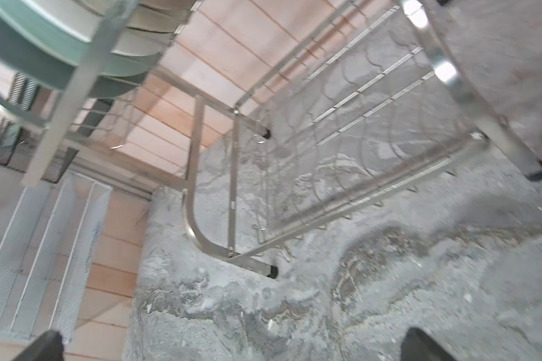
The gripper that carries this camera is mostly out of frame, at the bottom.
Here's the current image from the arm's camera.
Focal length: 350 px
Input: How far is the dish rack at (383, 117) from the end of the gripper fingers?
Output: ~39.3 cm.
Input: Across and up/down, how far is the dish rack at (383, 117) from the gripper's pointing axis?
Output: Right: 18.2 cm / down: 6.6 cm.
